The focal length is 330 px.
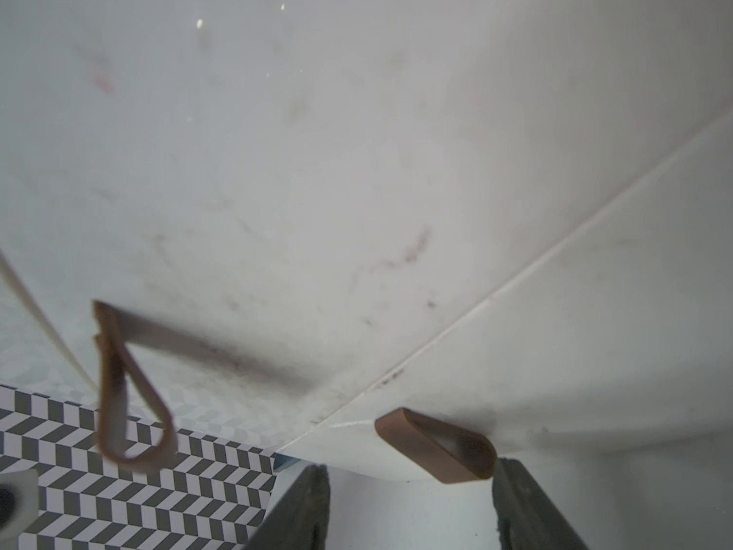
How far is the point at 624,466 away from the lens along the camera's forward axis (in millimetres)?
82

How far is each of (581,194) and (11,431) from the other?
639 mm

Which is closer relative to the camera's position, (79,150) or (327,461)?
(79,150)

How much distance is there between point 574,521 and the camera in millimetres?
88

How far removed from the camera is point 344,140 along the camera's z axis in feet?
0.12

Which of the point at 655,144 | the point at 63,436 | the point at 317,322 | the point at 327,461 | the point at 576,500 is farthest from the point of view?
the point at 63,436

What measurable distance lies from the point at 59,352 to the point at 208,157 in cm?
9.8

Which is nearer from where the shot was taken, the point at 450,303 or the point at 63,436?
the point at 450,303

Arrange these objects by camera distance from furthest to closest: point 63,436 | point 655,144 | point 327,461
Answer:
1. point 63,436
2. point 327,461
3. point 655,144

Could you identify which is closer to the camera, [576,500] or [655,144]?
[655,144]

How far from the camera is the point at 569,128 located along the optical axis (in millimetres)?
34

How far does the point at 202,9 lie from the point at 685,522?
120mm

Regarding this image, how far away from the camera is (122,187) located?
46 millimetres

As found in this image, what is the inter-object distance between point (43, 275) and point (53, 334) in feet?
0.11

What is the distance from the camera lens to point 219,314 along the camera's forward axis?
6.5 centimetres

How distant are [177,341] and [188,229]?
41mm

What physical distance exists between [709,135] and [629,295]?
0.066ft

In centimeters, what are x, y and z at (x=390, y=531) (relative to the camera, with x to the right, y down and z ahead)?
(1.2, 12.3, 16.3)

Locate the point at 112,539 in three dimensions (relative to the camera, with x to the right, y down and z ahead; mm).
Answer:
(-331, 322, 432)

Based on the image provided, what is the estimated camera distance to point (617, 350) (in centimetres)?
5.3

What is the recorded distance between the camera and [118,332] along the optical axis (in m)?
0.07

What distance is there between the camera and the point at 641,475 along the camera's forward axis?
0.08 meters

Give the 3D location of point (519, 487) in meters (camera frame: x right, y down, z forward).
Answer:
(0.036, 0.046, 0.073)
